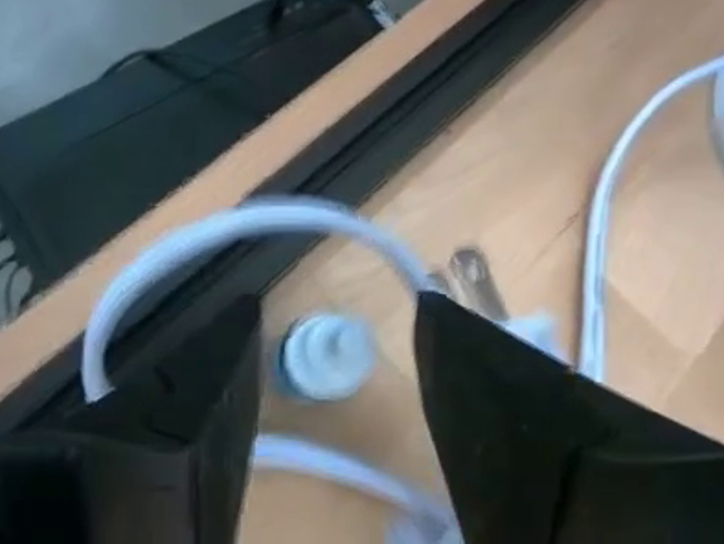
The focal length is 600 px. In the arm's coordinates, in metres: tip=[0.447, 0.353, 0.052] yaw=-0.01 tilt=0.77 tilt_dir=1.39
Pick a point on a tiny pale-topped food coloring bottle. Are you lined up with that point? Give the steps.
Tiny pale-topped food coloring bottle: at (326, 355)
Going straight down, the gripper lands at: (287, 366)
Error right in the image ≈ 0.010 m
Error up in the image ≈ 0.003 m
Image right, in the arm's axes = (cos(yaw), sin(yaw)) = (cos(-0.01), sin(-0.01)) = (1.000, -0.010)
Image up, in the arm's axes = (-sin(yaw), cos(yaw)) = (0.010, 1.000)
Move = error right · image right + error up · image up = 0.010 · (1.000, -0.010) + 0.003 · (0.010, 1.000) = (0.010, 0.003) m
New position = tip + move = (0.447, 0.353) + (0.010, 0.003) = (0.457, 0.356) m
Length of the move = √(0.010² + 0.003²) = 0.010 m
Lined up (within 0.02 m)? 0.010 < 0.02, so yes
